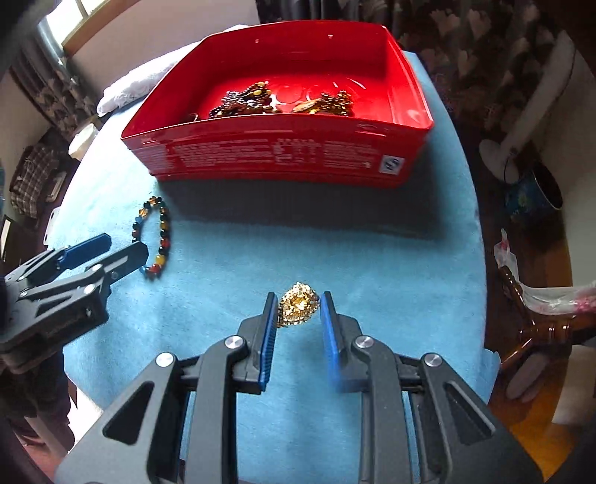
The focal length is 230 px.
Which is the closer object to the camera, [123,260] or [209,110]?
[123,260]

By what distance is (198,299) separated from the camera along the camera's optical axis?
15.7 cm

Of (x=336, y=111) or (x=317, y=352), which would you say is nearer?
(x=317, y=352)

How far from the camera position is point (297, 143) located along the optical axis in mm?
141

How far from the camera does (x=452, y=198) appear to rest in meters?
0.164

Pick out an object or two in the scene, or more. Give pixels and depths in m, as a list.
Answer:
- blue cloth (391, 261): 0.153 m
- gold ornament (298, 307): 0.120 m

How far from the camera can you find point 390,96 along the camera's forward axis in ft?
0.679

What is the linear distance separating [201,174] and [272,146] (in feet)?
0.255

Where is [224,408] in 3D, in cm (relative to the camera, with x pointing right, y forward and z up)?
(-1.9, 4.6, -4.3)

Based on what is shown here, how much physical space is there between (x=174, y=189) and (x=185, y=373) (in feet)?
0.595

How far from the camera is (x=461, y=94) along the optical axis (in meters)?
0.614

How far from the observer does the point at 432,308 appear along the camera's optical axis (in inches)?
5.45

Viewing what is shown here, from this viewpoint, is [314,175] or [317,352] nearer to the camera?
[317,352]

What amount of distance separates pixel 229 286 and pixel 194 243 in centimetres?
4.8

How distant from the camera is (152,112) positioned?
0.171 metres

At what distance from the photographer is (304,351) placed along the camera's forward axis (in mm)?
139

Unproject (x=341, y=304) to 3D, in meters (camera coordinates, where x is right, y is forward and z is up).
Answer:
(0.028, 0.147, -0.040)

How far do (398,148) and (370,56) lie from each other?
220mm
